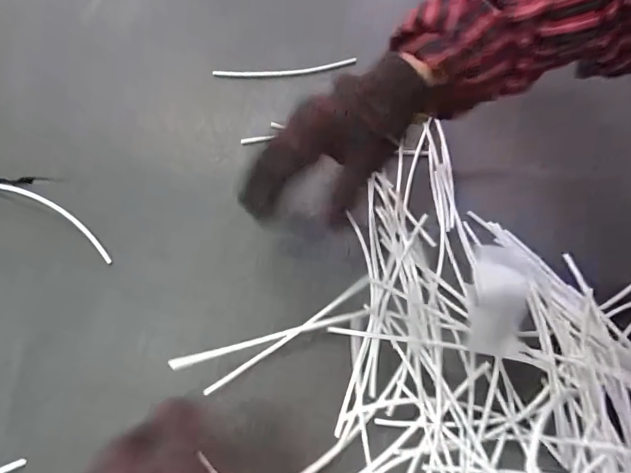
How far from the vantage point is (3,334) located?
38.0 cm

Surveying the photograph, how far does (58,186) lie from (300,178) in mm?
292

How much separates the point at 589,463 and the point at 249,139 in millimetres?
447

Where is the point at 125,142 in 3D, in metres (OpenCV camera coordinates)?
(-0.231, -0.114, 0.434)

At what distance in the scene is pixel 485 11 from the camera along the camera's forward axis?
273 mm

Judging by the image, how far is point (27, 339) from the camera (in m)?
0.39

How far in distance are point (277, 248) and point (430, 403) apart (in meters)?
0.20

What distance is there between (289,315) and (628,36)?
359 millimetres

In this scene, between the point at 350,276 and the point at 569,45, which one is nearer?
the point at 569,45

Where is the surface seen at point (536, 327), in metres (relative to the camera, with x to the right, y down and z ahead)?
(0.212, 0.088, 0.377)

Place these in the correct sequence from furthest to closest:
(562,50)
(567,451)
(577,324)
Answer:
(577,324), (567,451), (562,50)

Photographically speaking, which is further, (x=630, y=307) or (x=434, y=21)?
(x=630, y=307)

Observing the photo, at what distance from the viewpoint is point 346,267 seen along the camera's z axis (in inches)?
15.21

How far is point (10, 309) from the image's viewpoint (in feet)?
1.28

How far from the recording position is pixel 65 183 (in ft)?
1.31

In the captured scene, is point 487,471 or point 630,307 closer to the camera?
point 487,471

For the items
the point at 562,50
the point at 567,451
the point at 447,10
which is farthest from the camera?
the point at 567,451

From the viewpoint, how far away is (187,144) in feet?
1.45

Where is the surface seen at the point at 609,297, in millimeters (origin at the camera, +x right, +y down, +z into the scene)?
(309, 65, 417)

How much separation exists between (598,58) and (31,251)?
0.58 metres

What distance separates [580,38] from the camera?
295 mm

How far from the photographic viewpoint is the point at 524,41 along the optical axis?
0.932ft

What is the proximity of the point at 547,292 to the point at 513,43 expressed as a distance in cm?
24.7
